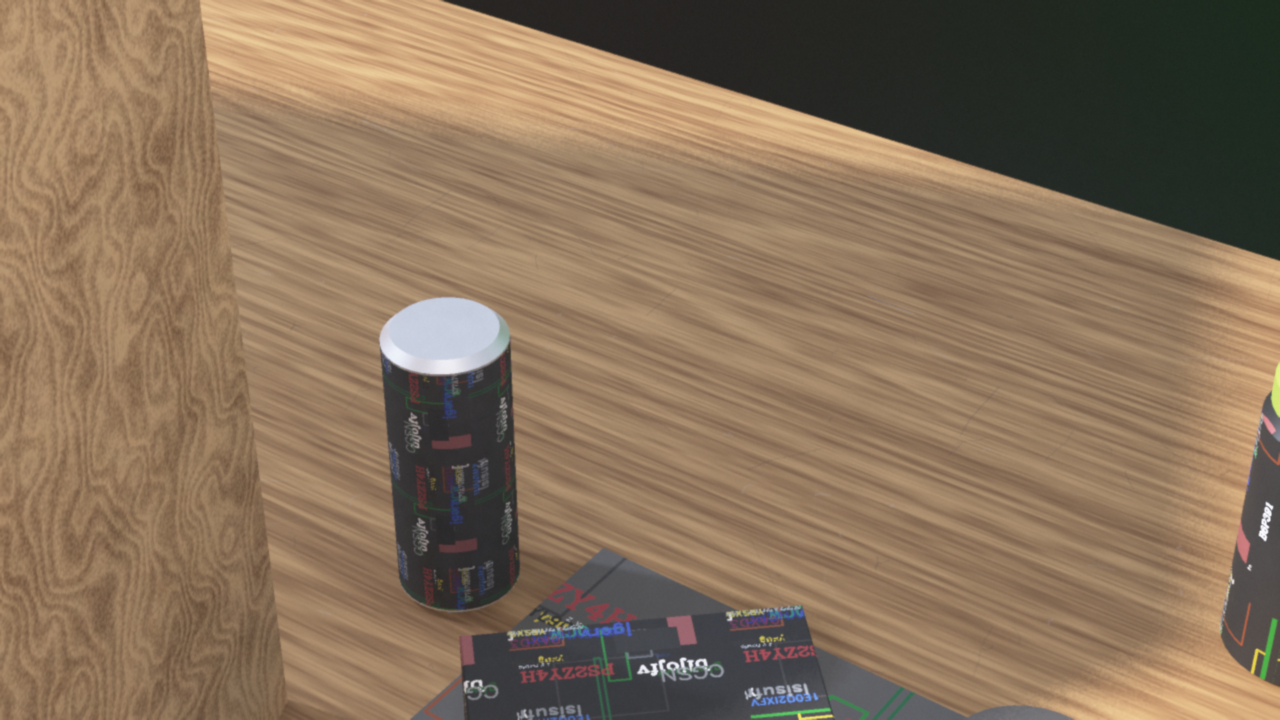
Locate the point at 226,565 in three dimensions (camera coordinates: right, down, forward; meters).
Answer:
(-0.154, 0.077, 0.847)

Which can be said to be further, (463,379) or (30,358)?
(463,379)

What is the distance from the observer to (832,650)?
96.5 centimetres

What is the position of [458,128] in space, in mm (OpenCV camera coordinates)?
(-106, -135, 1329)

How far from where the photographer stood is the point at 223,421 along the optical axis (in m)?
0.825

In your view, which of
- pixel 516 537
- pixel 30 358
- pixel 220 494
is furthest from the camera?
pixel 516 537

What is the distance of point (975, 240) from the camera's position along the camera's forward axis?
1.228m

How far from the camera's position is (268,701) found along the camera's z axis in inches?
35.99

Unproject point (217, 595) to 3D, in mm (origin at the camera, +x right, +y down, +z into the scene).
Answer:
(-156, 87, 842)

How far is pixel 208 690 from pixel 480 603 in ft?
0.531

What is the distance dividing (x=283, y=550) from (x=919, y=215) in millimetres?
422

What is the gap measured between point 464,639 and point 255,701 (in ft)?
0.323

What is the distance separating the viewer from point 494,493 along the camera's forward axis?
95.1 cm

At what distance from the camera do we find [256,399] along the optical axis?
1.112 metres

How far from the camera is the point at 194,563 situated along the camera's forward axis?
2.677 ft

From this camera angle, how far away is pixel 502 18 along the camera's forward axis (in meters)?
2.992

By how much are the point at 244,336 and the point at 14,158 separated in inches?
20.35

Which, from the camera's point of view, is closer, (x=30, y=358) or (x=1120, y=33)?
(x=30, y=358)

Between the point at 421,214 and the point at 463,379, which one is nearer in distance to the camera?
the point at 463,379

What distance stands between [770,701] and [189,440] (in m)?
0.230

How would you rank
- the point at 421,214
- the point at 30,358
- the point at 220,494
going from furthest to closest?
the point at 421,214 → the point at 220,494 → the point at 30,358

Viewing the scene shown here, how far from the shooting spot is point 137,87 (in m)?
0.715

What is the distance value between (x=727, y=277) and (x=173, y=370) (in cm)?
47.5
